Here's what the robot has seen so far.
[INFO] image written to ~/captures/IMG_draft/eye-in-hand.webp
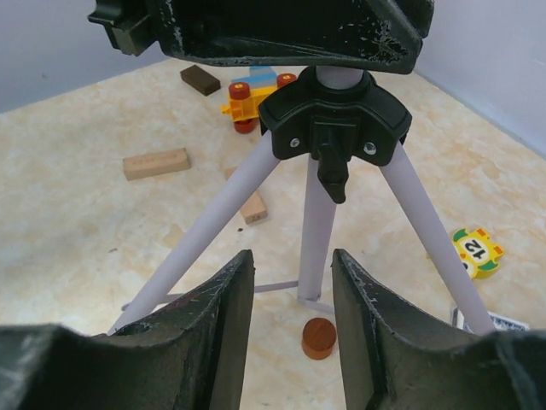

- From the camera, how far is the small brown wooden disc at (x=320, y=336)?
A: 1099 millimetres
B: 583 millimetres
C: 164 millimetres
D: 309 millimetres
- D
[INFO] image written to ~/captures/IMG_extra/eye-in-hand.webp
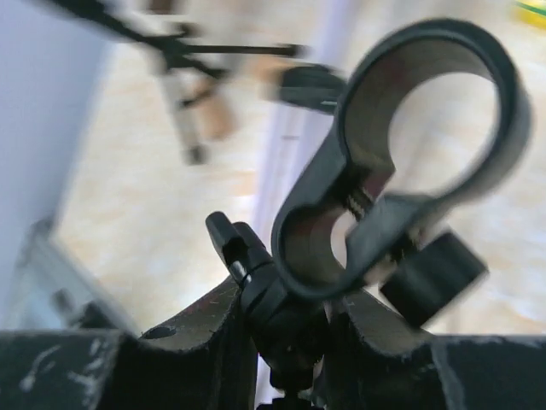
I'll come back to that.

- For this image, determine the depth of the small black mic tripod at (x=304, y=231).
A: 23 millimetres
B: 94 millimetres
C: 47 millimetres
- B
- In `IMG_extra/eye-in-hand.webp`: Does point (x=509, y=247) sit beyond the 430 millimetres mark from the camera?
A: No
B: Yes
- A
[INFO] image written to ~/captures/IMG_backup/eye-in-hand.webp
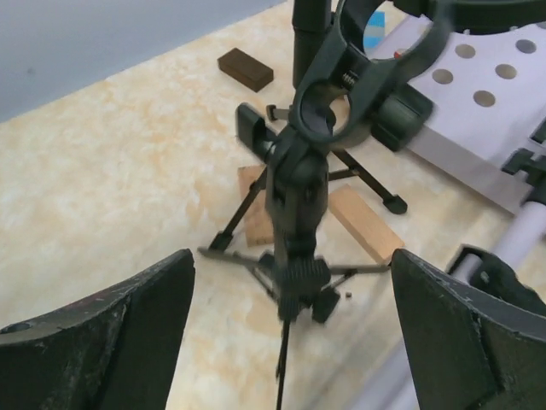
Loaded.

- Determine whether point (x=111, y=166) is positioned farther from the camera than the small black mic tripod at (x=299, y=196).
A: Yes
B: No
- A
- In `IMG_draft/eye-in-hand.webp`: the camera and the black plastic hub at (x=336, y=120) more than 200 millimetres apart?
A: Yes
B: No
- B
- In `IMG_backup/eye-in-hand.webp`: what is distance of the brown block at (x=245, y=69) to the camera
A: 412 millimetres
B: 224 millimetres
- A
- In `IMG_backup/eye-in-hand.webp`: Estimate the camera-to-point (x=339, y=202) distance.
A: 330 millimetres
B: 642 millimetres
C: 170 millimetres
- A
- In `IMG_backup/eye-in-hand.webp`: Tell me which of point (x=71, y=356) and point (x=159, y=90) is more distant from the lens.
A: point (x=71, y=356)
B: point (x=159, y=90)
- B
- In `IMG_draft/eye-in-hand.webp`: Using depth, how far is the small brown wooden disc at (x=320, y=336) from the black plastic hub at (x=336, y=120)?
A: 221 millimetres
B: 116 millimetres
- A
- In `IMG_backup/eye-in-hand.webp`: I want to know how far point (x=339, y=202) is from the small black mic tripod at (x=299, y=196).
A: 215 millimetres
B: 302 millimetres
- A
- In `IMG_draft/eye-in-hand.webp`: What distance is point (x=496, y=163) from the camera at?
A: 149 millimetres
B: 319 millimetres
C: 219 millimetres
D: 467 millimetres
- D
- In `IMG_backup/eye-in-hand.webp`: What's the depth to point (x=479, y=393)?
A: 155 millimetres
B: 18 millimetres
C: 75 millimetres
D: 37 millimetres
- C
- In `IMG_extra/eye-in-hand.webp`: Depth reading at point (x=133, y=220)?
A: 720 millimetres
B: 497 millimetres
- B
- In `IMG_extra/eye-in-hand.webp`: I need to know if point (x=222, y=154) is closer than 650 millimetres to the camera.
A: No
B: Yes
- B
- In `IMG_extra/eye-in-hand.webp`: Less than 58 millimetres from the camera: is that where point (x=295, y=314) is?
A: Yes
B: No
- B
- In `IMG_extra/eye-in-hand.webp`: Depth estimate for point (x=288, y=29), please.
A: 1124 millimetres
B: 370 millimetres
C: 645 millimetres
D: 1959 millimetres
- B
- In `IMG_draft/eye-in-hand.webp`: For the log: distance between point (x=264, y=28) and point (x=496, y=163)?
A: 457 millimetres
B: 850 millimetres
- A
